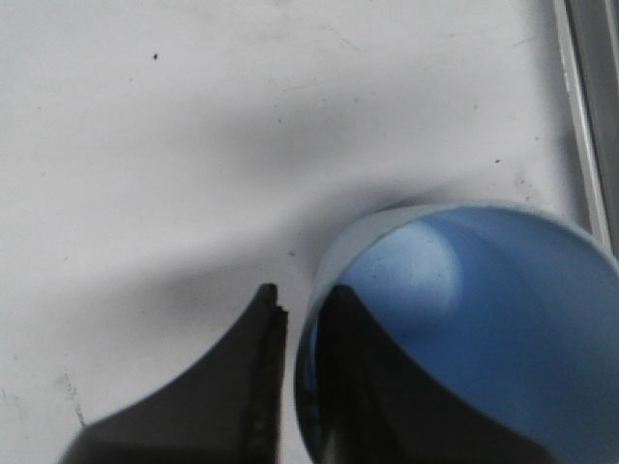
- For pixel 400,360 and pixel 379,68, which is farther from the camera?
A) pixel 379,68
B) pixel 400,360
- A
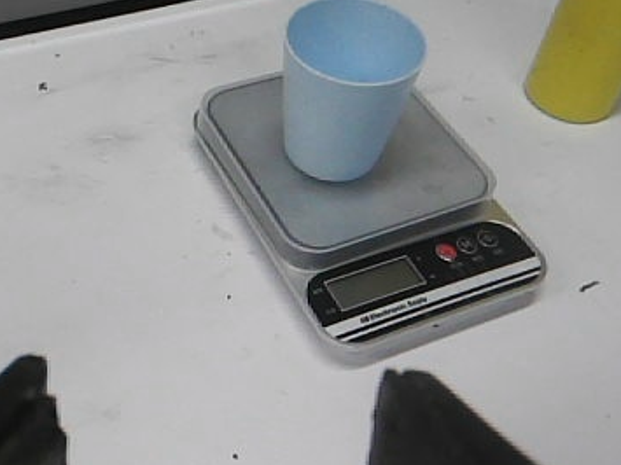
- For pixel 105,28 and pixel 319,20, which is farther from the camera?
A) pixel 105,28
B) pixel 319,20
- A
